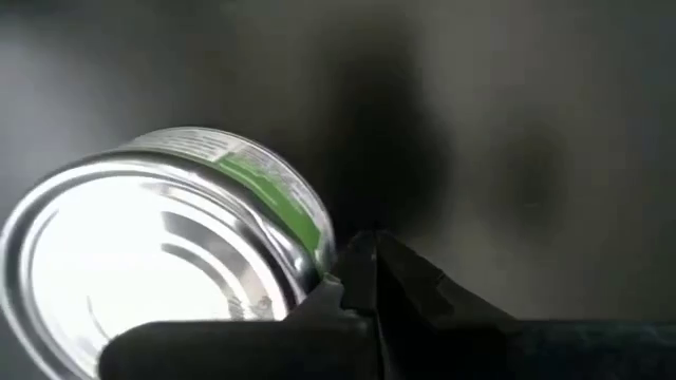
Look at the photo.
What's the distance from my viewpoint to the green-labelled can at (181, 248) in centimeters? Digits only.
Answer:
10.4
Farther one, pixel (273, 310) or pixel (335, 297)?
Answer:
pixel (273, 310)
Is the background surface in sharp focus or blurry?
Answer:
Blurry
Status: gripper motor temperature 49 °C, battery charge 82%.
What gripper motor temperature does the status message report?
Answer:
49 °C
What depth would a depth sensor at the camera report for pixel (455, 99) in centimeters? Digits only.
Answer:
9.9
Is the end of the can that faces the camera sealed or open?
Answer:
The end facing the camera is sealed.
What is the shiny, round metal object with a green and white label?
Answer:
A tin can
